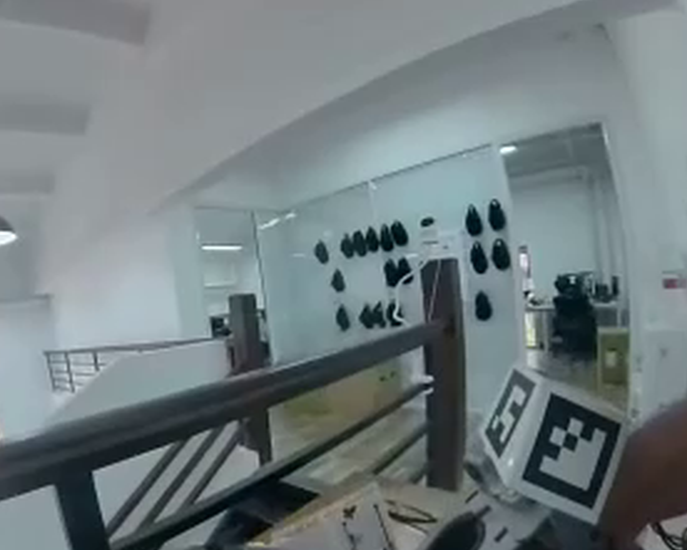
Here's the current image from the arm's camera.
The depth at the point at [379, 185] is 4.05 m.
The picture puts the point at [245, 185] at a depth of 3.92 m.
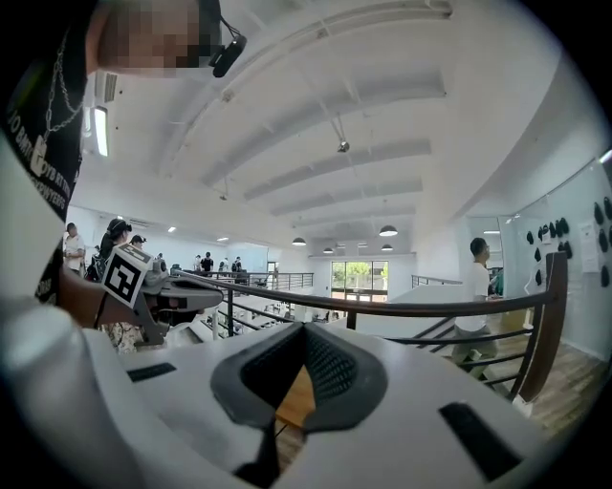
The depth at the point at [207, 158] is 2.60 m.
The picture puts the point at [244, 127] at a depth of 2.03 m.
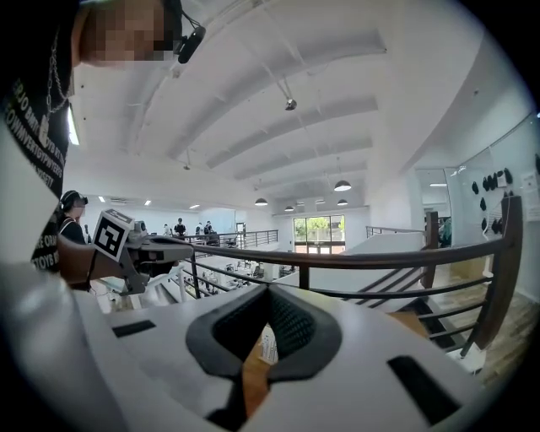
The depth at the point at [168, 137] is 2.44 m.
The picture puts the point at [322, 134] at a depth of 3.07 m.
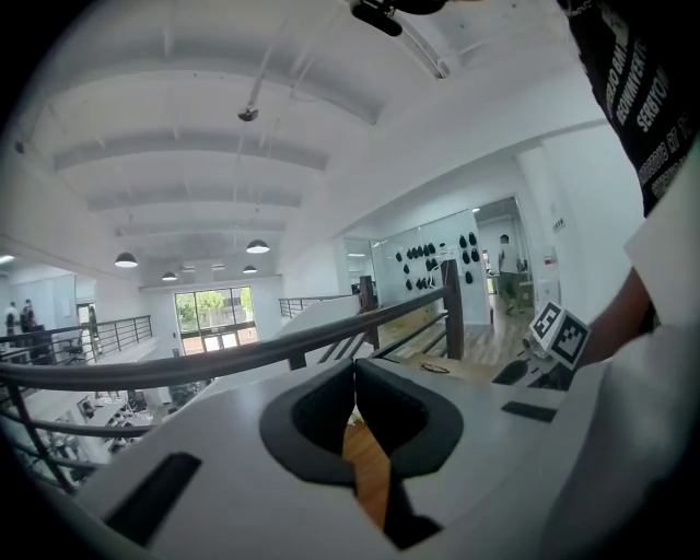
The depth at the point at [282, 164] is 2.78 m.
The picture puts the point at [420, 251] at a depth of 3.78 m.
